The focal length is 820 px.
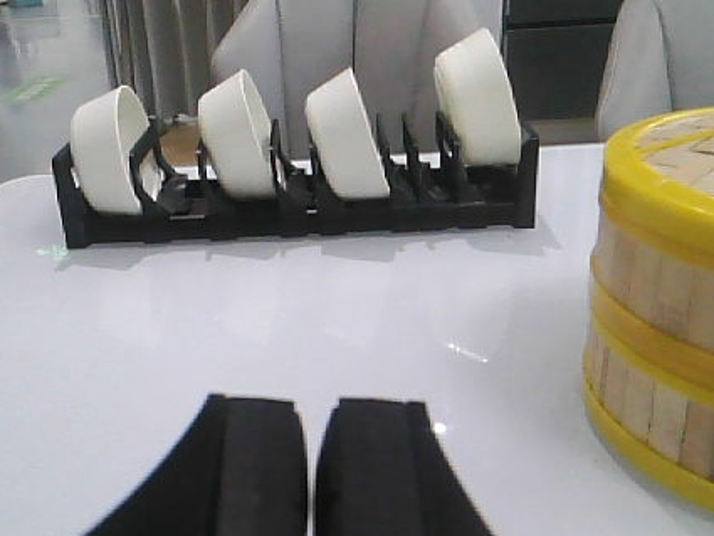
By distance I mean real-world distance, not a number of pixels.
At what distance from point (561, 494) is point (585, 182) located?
46.1cm

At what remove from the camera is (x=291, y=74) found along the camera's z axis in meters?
1.532

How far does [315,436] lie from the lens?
44.1 centimetres

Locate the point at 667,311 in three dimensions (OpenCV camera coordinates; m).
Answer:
(0.137, 0.019, 0.375)

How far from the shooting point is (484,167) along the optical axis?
0.714 m

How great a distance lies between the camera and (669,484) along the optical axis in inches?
15.51

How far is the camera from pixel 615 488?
40.3 centimetres

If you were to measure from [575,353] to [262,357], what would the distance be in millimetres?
195

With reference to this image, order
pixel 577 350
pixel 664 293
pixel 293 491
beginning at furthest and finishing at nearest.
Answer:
pixel 577 350 > pixel 664 293 > pixel 293 491

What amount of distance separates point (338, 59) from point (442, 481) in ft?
4.915

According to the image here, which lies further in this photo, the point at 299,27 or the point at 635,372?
the point at 299,27

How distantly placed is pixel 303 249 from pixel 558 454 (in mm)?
311

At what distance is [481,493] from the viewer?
1.315ft

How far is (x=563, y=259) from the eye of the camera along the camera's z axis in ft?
2.113

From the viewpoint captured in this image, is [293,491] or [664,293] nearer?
[293,491]

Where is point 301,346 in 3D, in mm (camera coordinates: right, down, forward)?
(-36, 51, 533)

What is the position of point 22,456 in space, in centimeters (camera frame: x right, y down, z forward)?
(-17.9, 10.1, 43.4)

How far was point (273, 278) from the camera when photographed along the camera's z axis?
0.629m

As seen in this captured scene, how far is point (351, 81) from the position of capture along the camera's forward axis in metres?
0.691

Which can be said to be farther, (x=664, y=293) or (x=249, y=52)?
(x=249, y=52)

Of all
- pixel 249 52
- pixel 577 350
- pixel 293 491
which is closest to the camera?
pixel 293 491

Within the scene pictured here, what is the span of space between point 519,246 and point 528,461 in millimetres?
276

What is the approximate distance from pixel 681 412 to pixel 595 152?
55.1 cm
